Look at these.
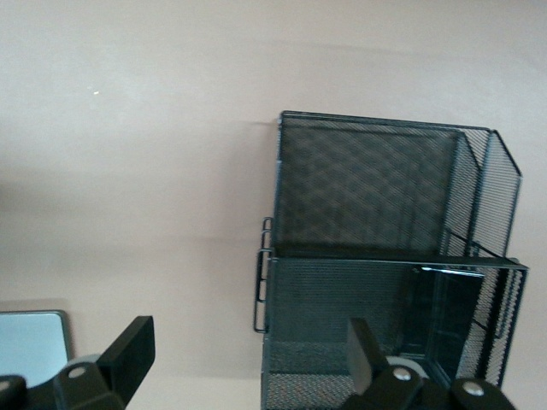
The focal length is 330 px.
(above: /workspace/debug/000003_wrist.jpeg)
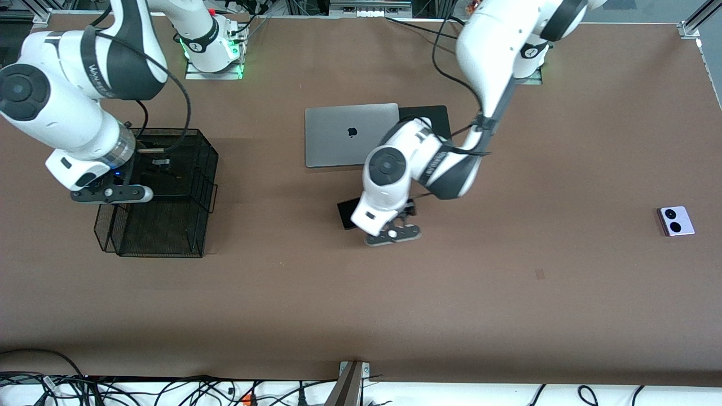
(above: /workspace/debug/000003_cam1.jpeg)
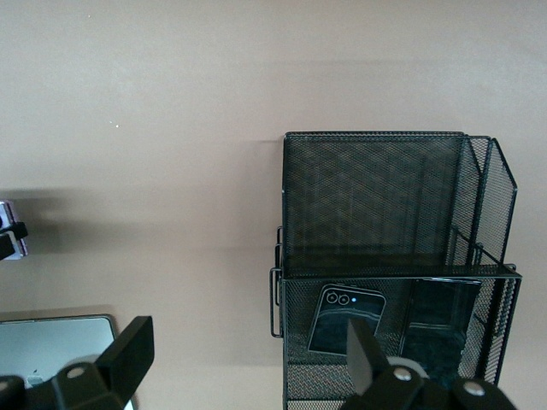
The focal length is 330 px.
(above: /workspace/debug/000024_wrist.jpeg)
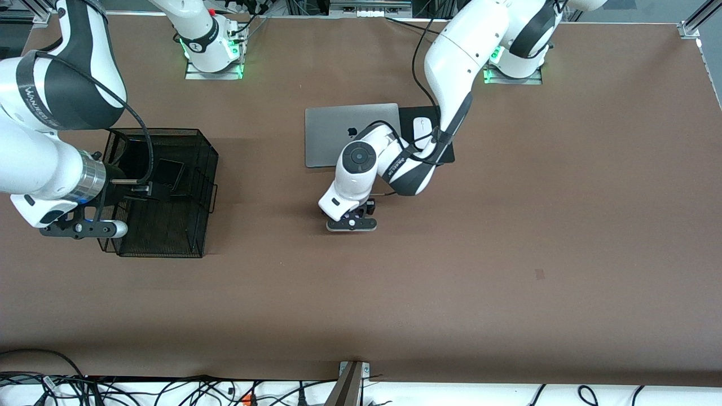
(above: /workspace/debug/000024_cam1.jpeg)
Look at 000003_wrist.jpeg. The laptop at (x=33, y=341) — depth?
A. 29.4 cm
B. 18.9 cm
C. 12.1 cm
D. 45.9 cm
D.
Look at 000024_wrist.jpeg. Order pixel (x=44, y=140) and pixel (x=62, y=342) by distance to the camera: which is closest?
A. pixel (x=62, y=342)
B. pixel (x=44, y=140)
B.
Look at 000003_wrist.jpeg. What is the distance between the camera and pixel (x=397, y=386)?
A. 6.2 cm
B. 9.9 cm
B.
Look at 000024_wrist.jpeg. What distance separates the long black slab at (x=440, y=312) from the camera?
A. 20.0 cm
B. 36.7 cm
B.
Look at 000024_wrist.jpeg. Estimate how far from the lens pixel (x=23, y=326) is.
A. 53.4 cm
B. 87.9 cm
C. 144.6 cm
A.
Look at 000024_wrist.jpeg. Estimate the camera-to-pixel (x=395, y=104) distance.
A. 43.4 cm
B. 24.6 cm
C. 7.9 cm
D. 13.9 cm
A.
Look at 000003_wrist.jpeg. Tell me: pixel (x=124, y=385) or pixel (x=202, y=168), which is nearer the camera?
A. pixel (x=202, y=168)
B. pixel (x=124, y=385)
B.
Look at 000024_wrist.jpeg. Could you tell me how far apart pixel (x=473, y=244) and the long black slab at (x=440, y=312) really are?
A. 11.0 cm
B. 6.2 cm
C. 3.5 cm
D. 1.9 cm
A.
